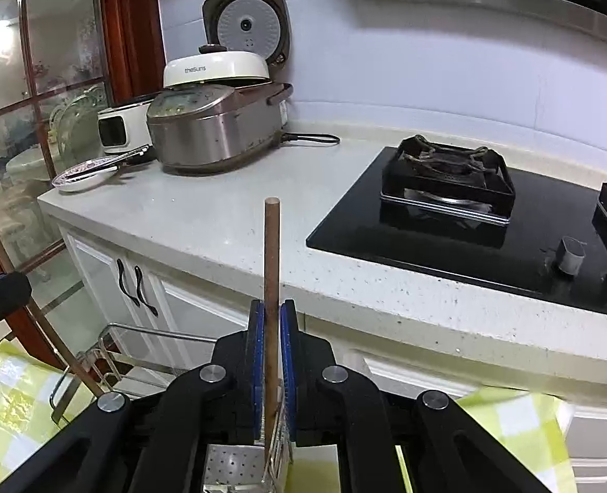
Range to pixel 45,159 (cm)?

Approximately 76.0 cm.

What depth does the camera see pixel 397,95 at (cm)?

Approximately 72.0 cm.

Which one is farther, camera-wise: pixel 25,314 or pixel 62,303?

Pixel 62,303.

